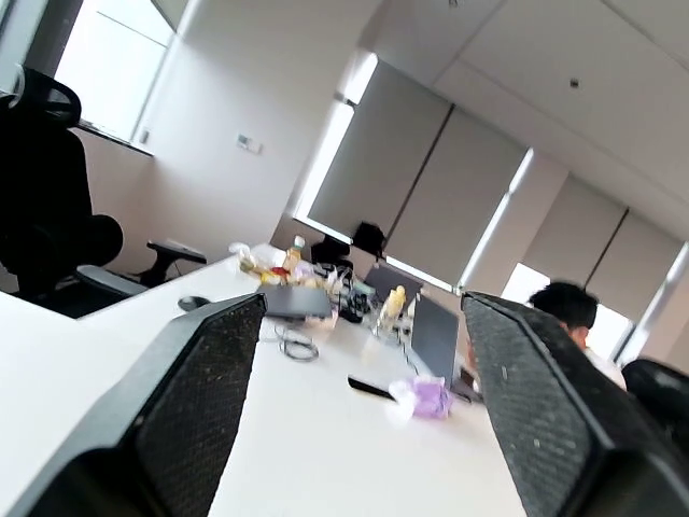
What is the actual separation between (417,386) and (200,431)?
71.7 cm

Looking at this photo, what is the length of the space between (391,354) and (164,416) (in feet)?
3.415

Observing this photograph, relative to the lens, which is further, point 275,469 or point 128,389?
point 275,469

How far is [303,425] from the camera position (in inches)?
19.70

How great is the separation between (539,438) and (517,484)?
0.61 inches

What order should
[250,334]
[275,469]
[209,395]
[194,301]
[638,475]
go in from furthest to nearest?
[194,301]
[275,469]
[250,334]
[209,395]
[638,475]

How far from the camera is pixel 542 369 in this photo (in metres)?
0.060

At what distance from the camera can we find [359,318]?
4.143ft

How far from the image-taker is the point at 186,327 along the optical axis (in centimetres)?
6.8

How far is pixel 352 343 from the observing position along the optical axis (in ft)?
3.246

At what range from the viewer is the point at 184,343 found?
6.3 centimetres

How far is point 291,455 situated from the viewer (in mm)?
432

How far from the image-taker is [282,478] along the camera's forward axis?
0.388 m

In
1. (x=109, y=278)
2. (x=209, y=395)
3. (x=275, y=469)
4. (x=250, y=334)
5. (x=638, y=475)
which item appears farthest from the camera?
(x=109, y=278)

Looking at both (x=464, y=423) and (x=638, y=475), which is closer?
(x=638, y=475)

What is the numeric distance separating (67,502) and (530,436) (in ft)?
0.243

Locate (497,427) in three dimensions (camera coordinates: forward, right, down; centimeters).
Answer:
(7.7, 3.3, 3.5)

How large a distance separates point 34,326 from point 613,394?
610 millimetres

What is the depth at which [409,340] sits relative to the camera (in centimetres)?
131.8

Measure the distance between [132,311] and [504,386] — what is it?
67.3 centimetres

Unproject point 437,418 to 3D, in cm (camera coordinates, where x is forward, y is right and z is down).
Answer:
(73.5, 18.2, 31.1)

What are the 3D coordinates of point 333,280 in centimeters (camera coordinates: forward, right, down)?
(149.0, -10.6, 0.4)

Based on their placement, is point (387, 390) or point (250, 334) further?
point (387, 390)
